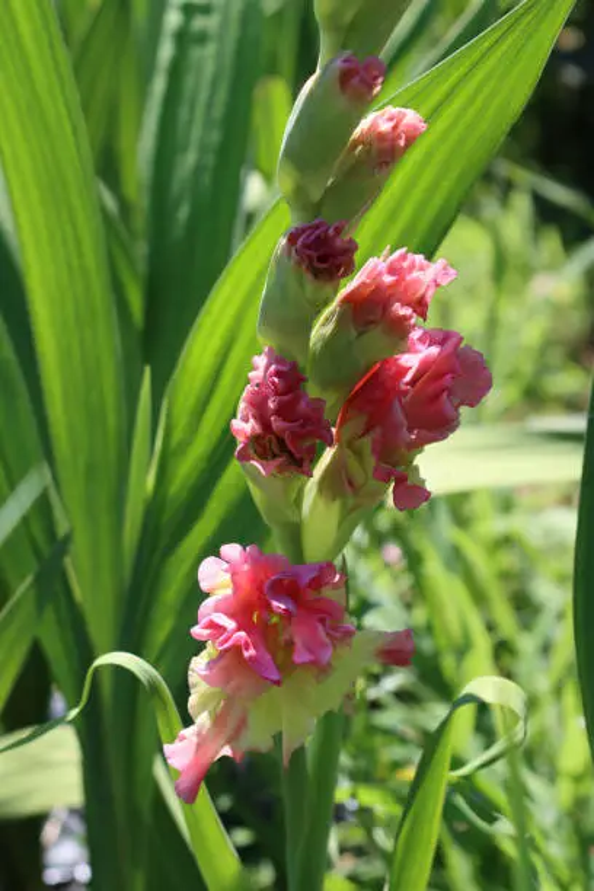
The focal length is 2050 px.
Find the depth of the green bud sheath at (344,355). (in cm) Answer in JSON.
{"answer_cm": 60.4}
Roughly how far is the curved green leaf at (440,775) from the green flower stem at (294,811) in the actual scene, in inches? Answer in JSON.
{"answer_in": 2.0}
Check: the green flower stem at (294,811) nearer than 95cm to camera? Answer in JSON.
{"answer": true}
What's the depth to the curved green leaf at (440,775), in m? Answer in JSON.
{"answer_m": 0.674}
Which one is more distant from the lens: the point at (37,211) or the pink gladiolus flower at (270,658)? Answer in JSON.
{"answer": "point at (37,211)"}
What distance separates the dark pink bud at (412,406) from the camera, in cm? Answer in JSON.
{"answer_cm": 59.8}
